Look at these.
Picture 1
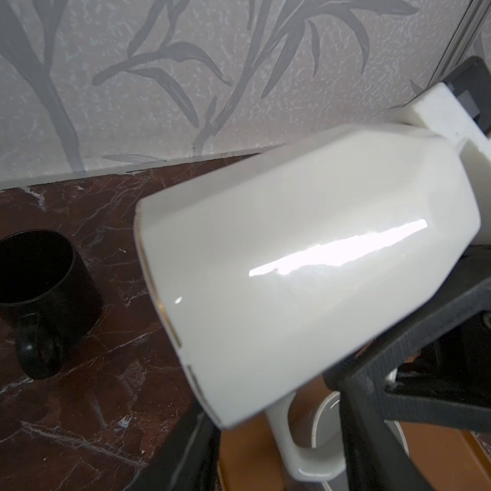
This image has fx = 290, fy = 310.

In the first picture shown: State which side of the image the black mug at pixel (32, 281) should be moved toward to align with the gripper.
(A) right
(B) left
(A)
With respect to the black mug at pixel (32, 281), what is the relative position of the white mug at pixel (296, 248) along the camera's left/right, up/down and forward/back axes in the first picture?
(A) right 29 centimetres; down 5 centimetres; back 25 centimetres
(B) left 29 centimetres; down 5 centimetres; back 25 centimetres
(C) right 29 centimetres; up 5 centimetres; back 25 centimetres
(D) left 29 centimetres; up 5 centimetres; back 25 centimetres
(C)
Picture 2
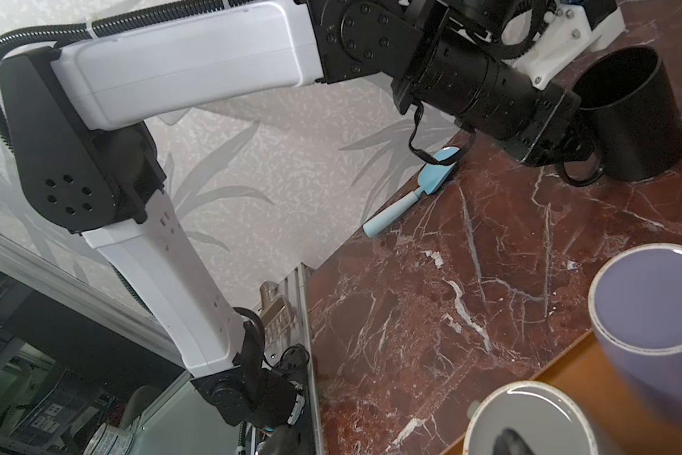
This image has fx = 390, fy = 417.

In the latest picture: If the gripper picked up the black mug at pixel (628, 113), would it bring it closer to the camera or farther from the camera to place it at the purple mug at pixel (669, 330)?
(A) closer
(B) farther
(A)
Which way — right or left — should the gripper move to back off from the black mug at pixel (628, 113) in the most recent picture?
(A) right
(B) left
(B)
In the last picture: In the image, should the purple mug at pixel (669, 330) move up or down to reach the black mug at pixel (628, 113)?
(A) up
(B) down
(A)
